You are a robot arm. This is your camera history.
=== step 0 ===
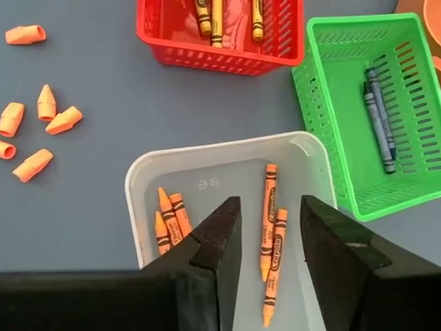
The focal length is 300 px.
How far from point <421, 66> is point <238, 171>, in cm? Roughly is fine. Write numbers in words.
eighteen centimetres
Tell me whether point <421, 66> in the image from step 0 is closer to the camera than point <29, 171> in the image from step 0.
nope
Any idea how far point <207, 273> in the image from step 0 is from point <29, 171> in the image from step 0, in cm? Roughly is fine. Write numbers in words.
nineteen centimetres
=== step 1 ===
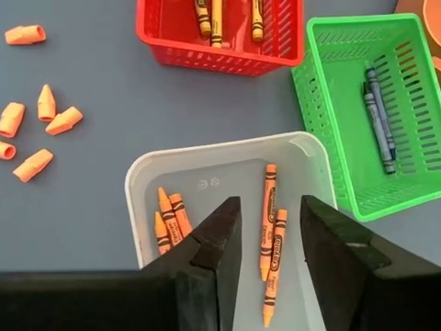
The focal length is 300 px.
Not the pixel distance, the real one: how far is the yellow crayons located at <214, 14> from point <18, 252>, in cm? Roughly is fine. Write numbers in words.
twenty-three centimetres
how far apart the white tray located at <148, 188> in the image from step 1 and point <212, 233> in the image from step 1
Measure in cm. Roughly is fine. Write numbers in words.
sixteen centimetres
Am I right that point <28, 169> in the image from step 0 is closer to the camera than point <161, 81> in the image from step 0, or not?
yep
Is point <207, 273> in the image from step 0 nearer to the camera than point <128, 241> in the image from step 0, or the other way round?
point <207, 273> in the image from step 0
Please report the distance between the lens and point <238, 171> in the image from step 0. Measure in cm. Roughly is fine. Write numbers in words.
twenty-five centimetres
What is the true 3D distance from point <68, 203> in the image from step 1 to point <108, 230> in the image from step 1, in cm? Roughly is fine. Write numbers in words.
three centimetres
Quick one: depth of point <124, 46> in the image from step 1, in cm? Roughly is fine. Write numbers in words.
twenty-four centimetres
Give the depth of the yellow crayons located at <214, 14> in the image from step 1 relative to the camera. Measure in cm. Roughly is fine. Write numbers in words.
twenty-five centimetres
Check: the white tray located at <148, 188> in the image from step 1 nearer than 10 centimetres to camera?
nope
